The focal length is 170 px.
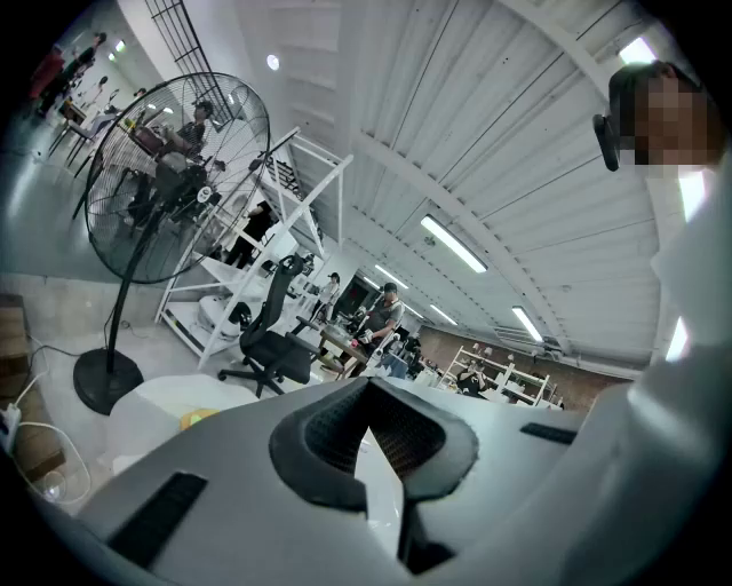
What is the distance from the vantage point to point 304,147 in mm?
1325

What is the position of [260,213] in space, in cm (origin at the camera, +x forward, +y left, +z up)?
(263.2, 203.2, 140.4)

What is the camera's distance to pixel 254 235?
2.796m

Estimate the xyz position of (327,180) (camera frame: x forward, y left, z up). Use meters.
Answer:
(1.297, 0.390, 0.946)

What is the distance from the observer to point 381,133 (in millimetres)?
1958

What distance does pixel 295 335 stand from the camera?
116.8 cm

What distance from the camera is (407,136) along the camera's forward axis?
1.812 metres

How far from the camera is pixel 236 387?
872 mm

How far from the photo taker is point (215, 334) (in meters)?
1.038

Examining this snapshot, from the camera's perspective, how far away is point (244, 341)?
3.580 feet

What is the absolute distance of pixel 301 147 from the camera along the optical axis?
1312 millimetres
